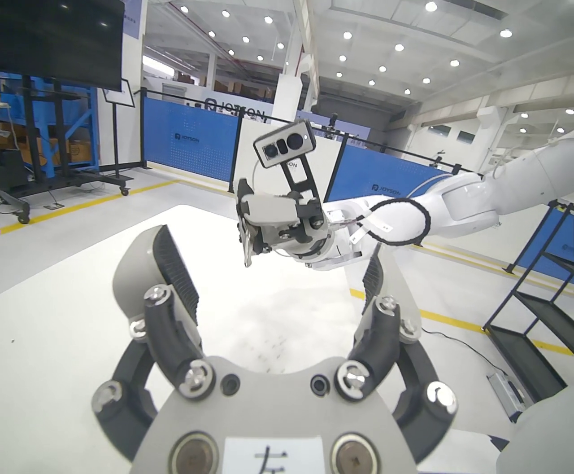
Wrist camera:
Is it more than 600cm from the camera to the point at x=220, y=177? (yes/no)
No.
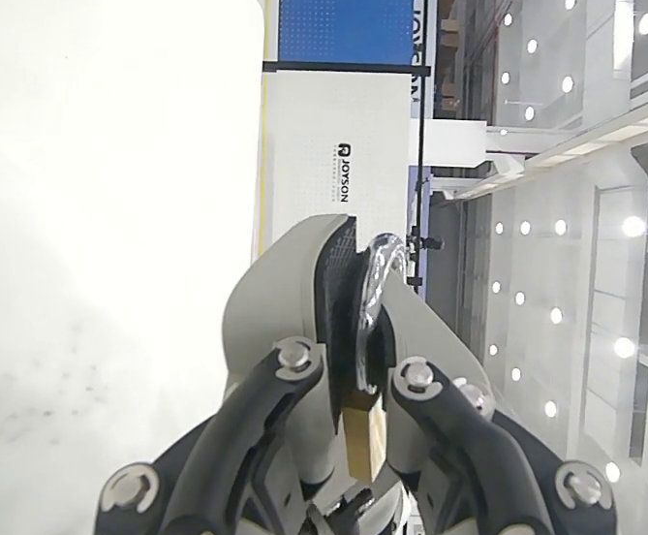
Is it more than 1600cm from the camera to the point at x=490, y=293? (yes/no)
No.
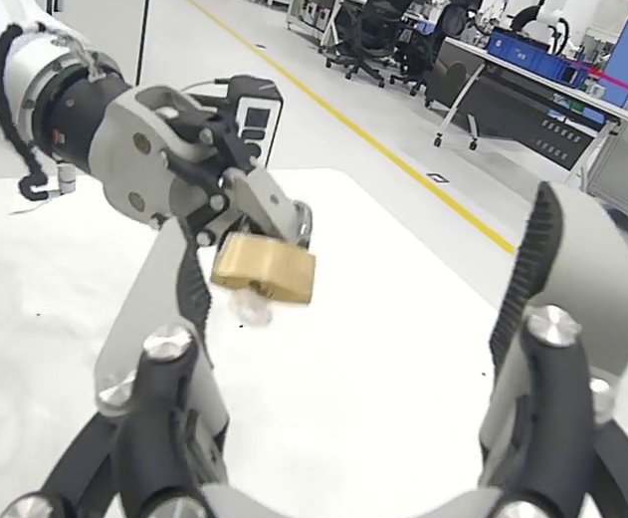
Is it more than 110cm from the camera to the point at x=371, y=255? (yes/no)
No.
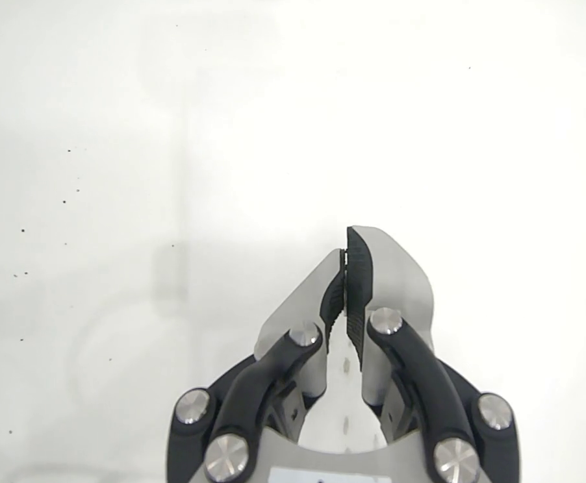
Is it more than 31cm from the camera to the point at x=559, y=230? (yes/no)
No.
